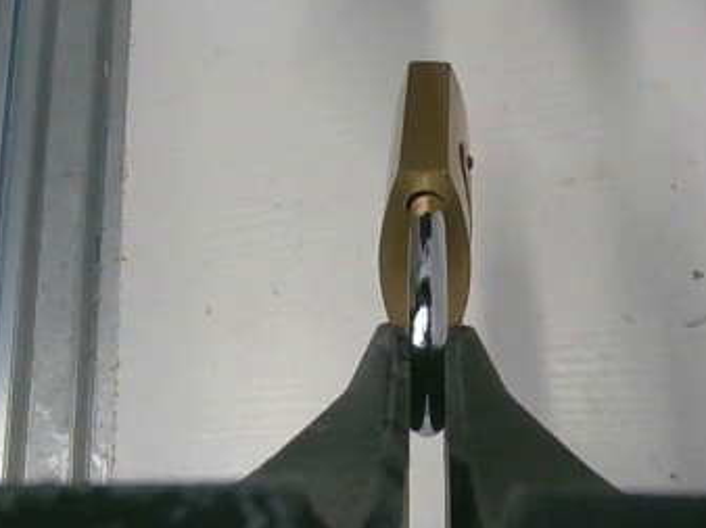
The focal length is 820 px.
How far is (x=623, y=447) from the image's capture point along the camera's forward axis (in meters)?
0.28

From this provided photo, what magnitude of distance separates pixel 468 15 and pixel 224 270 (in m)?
0.15

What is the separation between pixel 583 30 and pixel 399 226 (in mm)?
217

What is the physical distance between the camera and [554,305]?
298 millimetres

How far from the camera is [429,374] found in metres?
0.12

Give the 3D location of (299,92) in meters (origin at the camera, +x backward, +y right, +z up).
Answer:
(-0.351, -0.022, 0.073)

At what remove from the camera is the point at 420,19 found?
344 mm

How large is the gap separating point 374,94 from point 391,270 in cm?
20.6

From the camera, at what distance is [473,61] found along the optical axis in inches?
13.10

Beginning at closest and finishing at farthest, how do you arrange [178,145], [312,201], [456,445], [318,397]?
[456,445], [318,397], [312,201], [178,145]

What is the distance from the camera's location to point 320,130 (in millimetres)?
344

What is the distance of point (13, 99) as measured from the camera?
397 mm

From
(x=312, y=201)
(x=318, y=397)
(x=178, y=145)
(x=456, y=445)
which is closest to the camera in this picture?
(x=456, y=445)

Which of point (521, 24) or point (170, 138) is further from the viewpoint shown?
point (170, 138)

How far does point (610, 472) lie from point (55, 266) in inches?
9.70

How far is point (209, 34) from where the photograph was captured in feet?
1.22

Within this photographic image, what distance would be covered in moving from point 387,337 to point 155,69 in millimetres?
274

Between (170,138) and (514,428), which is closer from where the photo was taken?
(514,428)

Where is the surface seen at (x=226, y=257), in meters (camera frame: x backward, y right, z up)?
(-0.341, -0.051, 0.003)

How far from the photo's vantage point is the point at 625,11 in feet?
1.05

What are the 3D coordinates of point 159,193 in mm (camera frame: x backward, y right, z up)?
(-357, -82, 30)
